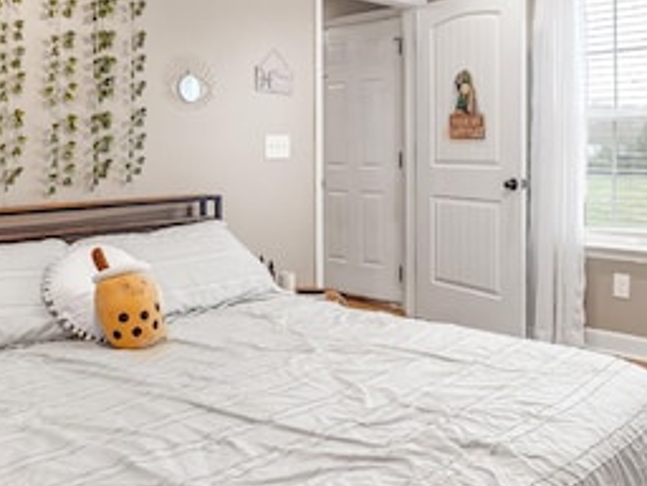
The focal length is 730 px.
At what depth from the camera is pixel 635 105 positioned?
4018mm

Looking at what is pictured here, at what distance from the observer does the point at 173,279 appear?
2.75m

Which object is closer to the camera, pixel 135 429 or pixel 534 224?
pixel 135 429

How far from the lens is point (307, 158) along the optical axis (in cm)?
411

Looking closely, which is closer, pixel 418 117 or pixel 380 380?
pixel 380 380

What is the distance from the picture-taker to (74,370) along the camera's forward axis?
2.12m

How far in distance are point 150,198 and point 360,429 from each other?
1.98m

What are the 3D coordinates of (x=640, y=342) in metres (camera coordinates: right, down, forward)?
(1.78, 0.54, 4.13)

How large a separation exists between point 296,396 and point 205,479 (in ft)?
1.52

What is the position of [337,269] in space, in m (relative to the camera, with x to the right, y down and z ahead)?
(0.12, 0.18, 5.79)

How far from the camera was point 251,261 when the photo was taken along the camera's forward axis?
3067 mm

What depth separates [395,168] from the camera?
530 centimetres

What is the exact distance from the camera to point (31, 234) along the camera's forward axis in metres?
2.92

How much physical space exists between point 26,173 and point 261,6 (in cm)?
152

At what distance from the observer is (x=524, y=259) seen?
4296 mm

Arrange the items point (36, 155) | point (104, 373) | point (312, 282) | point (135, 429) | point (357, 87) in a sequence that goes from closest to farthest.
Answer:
point (135, 429) < point (104, 373) < point (36, 155) < point (312, 282) < point (357, 87)

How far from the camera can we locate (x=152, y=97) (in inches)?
132

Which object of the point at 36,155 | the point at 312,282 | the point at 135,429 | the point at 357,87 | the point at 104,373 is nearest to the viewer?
the point at 135,429

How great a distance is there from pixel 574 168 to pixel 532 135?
0.33 meters

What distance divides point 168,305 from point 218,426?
104 cm

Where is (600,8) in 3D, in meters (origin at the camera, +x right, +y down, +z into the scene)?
(1.61, -1.37, 4.07)

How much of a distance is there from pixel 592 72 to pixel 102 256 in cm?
304

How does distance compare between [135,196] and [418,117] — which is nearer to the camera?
[135,196]
